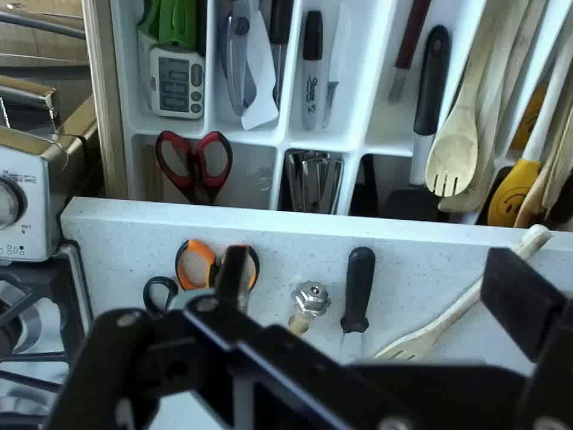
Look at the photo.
what is distance of the black-handled screwdriver at (357, 286) to the camera
Give it in cm.
49.3 cm
What's the distance between the black-handled screwdriver at (357, 286) and the surface at (20, 292) in cm?
37.3 cm
Report the depth value at the metal-topped stopper at (310, 300). Give it in cm.
48.2 cm
Estimate depth: the surface at (20, 292). Give it in cm.
48.0 cm
